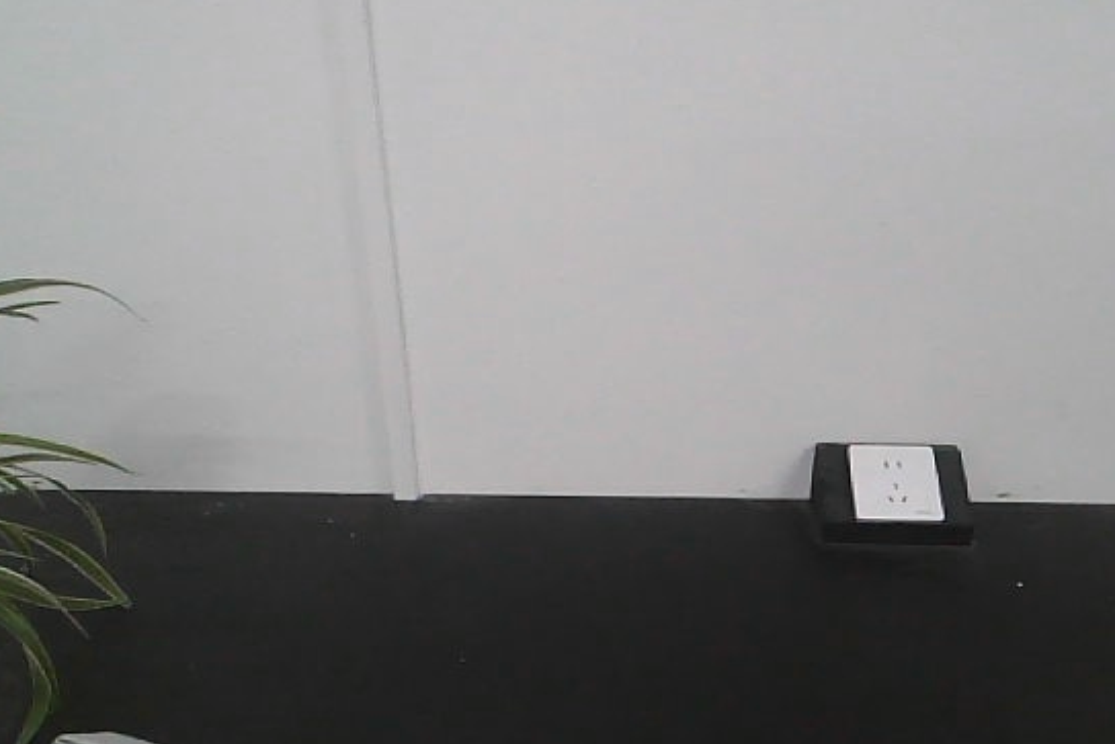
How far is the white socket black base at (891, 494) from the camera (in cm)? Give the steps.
Actual size ≈ 10.4 cm
Edge pixels: (891, 443), (891, 544)
Size in pixels = 544 − 443 = 101 px
Focal length ≈ 1010 px
Distance from the camera = focal length × actual size / size in pixels = 1010 × 10.4 / 101 = 104.0 cm
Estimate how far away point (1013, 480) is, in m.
1.07
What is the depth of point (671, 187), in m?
0.94
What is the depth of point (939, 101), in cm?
91.7
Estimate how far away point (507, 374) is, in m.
1.03
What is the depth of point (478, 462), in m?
1.08
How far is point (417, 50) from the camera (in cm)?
90.7
